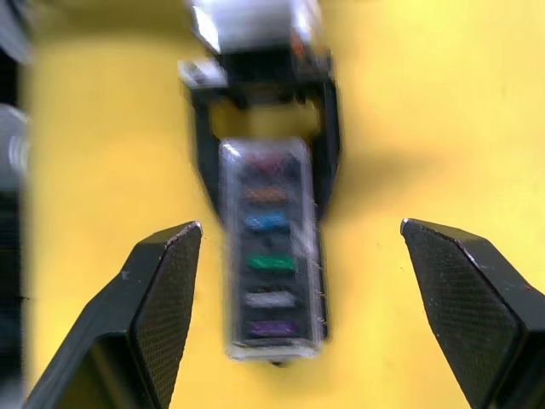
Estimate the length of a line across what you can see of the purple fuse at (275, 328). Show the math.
Actual span ≈ 1.9 cm
Opposite edges: (250, 329), (295, 328)
Apparent span = sqrt((295 - 250)^2 + (329 - 328)^2) = 45 px
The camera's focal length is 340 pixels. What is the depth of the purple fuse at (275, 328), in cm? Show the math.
Distance = focal length * actual span / apparent span = 340 * 1.9 / 45 = 14.4 cm
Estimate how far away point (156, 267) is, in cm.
7.0
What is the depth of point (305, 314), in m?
0.14
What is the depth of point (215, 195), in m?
0.18
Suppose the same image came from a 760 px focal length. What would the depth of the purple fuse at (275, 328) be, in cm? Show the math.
Distance = focal length * actual span / apparent span = 760 * 1.9 / 45 = 32.1 cm
